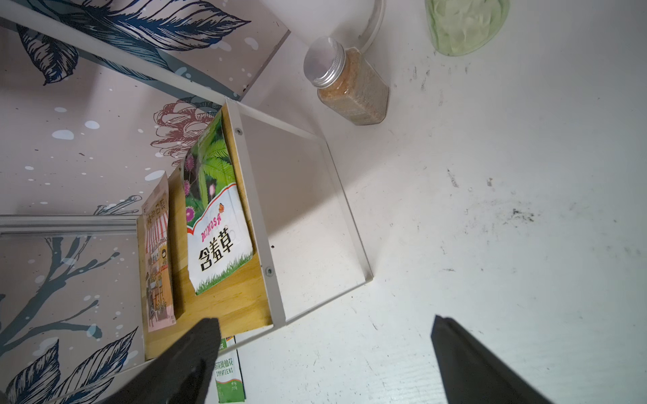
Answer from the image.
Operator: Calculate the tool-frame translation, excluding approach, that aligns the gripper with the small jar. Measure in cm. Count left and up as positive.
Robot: -2.8, 7.6
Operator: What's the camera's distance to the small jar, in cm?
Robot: 23.5
